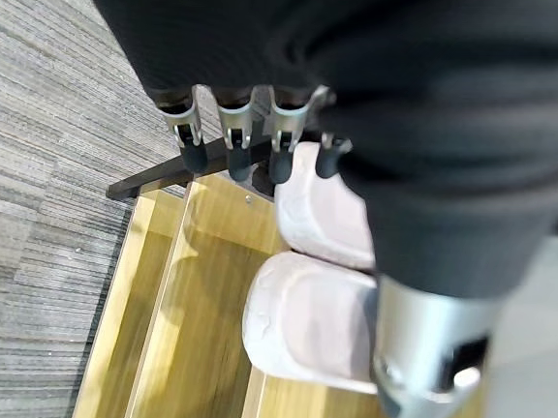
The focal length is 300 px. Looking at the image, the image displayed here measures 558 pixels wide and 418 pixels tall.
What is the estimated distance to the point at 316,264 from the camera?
213 millimetres

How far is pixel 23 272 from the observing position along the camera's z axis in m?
0.479

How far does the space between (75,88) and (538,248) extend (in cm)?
67.1

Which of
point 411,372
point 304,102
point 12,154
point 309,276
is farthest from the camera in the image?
point 12,154

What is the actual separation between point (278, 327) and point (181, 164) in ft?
0.800

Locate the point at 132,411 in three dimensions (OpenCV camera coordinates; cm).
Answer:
(-16.0, 22.1, 31.4)

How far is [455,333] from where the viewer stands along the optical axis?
6.1 cm

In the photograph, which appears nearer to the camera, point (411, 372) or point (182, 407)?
point (411, 372)

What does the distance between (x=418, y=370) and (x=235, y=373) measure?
0.385 m

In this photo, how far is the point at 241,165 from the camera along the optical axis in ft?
0.565

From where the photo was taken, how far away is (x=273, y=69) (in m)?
0.074

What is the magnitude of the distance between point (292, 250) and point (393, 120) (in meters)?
0.187

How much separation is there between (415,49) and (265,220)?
0.393 meters

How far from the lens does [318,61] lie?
2.16 inches

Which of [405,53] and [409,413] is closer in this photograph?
[405,53]

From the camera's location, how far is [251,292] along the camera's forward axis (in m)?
0.194

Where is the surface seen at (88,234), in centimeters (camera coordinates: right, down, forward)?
(-34.2, 4.7, 54.1)

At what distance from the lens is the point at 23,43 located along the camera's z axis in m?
0.499

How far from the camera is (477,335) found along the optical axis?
0.061m

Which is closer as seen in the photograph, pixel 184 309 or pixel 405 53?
pixel 405 53

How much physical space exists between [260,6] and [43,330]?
2.064 feet

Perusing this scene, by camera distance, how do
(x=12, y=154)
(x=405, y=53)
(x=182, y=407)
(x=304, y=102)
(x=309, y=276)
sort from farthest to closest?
(x=12, y=154), (x=182, y=407), (x=309, y=276), (x=304, y=102), (x=405, y=53)

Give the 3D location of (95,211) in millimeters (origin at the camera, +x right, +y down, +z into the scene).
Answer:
(-334, 6, 551)
